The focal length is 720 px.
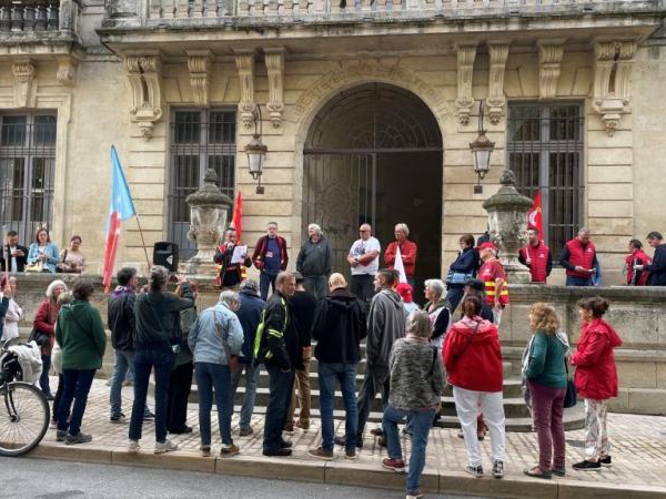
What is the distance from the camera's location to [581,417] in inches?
372

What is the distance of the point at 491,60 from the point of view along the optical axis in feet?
45.0

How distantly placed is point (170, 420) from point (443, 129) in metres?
8.48

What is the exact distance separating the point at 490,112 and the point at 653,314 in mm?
5175

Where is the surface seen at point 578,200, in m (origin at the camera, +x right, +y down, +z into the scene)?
(4.73, -0.95, 13.99)

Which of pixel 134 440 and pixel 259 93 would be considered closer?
pixel 134 440

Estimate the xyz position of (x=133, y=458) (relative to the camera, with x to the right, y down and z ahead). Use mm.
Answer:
(-1996, 2096, 7133)

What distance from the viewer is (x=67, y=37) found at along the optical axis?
1456cm

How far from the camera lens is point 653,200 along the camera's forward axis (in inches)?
533

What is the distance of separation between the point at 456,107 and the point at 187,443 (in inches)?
351

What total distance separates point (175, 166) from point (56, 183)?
257cm

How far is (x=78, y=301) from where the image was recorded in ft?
24.8

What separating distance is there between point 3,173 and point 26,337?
5113mm

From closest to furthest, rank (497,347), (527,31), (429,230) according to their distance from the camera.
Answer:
(497,347)
(527,31)
(429,230)

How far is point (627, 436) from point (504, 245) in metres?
3.29

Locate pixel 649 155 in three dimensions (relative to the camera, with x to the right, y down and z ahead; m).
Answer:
(5.91, -1.75, 13.59)

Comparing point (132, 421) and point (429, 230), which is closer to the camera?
point (132, 421)

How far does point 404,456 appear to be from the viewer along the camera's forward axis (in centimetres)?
745

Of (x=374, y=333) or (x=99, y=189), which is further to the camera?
(x=99, y=189)

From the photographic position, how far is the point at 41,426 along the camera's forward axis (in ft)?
24.0

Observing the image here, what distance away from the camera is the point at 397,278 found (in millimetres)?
7764

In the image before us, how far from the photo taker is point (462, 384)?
671 cm

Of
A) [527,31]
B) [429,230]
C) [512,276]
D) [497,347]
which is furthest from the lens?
[429,230]
